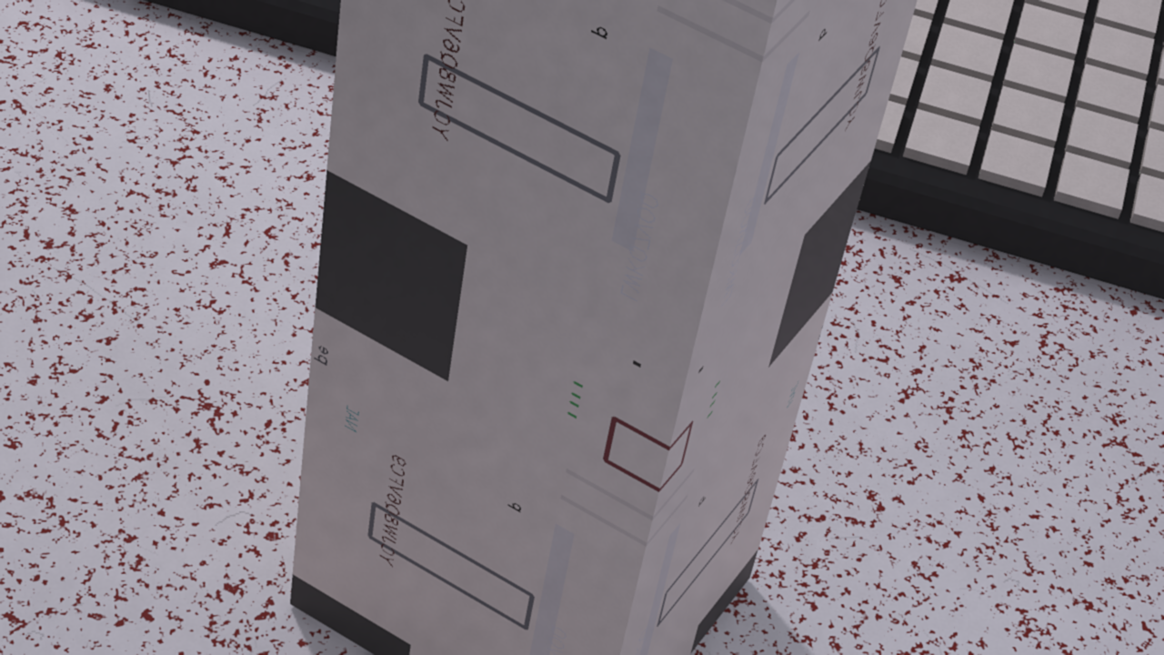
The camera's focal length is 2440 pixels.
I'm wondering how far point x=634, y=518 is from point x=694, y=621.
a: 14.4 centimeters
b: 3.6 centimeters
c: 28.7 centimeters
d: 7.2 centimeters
d: 7.2 centimeters
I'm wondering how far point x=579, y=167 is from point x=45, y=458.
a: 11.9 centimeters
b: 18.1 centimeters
b: 18.1 centimeters
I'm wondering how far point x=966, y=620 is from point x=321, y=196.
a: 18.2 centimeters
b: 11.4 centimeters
a: 18.2 centimeters
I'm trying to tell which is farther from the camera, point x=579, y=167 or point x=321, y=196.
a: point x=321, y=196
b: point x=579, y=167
a: point x=321, y=196
